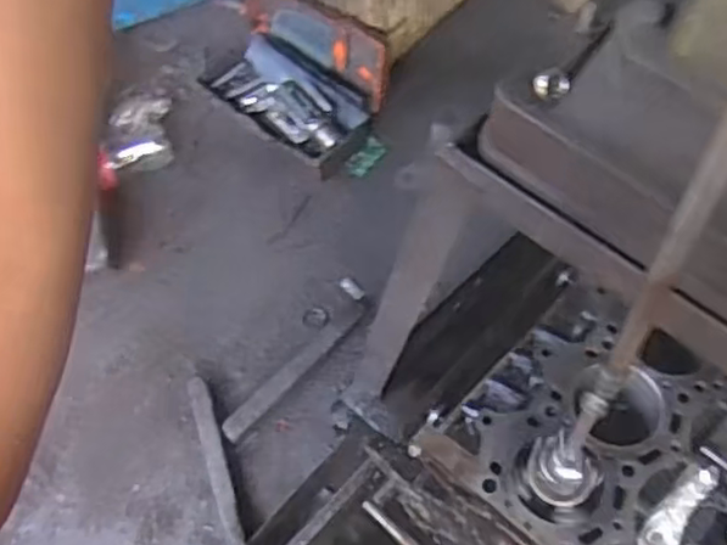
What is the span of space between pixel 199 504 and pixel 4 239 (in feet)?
4.223

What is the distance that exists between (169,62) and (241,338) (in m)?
0.703

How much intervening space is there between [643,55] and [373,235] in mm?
1024

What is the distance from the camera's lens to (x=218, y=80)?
5.743ft

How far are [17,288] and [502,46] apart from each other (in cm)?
185.3

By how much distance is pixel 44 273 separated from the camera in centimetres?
16.5

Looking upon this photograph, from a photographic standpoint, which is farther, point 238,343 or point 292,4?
point 292,4

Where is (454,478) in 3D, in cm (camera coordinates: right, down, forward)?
(9.3, 20.9, 84.4)

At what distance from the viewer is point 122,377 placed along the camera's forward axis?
148.0cm

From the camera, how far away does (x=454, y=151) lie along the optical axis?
697 mm

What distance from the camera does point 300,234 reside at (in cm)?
162.4

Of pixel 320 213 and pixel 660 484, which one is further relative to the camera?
pixel 320 213

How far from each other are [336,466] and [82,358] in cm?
52.3

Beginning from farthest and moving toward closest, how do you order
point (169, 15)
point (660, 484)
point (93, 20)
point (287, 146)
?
point (169, 15)
point (287, 146)
point (660, 484)
point (93, 20)

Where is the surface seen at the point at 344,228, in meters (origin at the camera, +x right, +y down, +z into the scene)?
(-0.038, -0.087, 1.613)

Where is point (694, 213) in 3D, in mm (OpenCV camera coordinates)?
(170, -30, 423)

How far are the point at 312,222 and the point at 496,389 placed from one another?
65.2 centimetres

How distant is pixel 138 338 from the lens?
1.503m

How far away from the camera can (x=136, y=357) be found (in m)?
1.492

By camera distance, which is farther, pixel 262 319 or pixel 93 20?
pixel 262 319

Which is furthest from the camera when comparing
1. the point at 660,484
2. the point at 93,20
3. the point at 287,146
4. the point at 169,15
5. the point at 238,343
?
the point at 169,15

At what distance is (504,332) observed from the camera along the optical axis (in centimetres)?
129.6

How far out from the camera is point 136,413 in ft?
4.736
